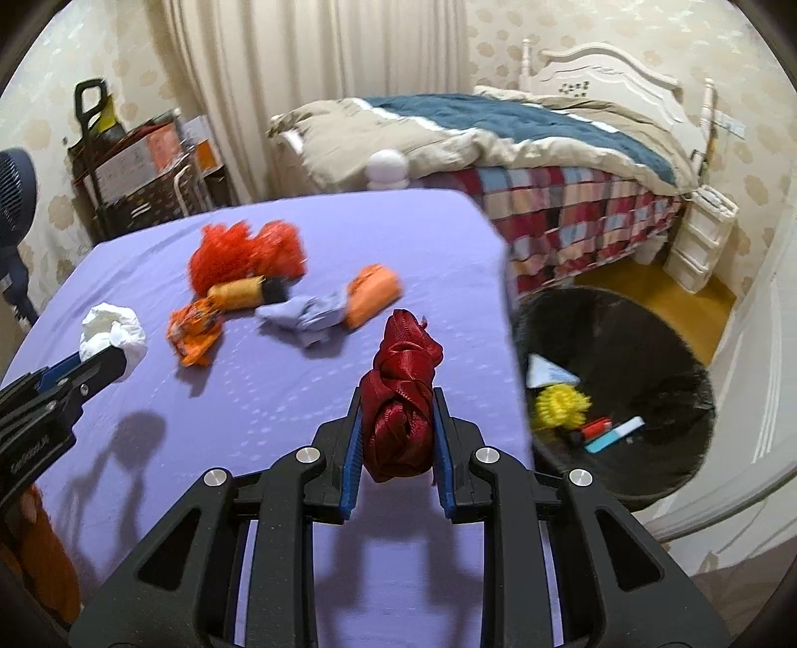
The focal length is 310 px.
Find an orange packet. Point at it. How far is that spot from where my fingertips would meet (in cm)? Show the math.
Where the fingertips would meet: pixel (402, 406), depth ~ 12.9 cm
Orange packet: pixel (373, 294), depth ~ 21.2 cm
Ahead = object depth - fingertip depth = 21.2 - 12.9 = 8.3 cm
Right of the fingertips ~ -1.9 cm
Down from the fingertips ~ -5.5 cm
Straight-line distance = sqrt(ahead**2 + right**2 + down**2) = sqrt(8.3**2 + (-1.9)**2 + (-5.5)**2) = 10.1 cm
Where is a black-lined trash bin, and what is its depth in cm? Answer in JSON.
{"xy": [647, 349], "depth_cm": 30.3}
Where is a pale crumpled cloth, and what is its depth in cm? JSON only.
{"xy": [309, 314], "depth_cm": 18.9}
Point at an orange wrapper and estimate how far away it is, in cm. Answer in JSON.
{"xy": [194, 334], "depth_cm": 17.5}
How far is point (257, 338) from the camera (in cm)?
20.7
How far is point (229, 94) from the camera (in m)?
1.236
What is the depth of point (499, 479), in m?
0.065
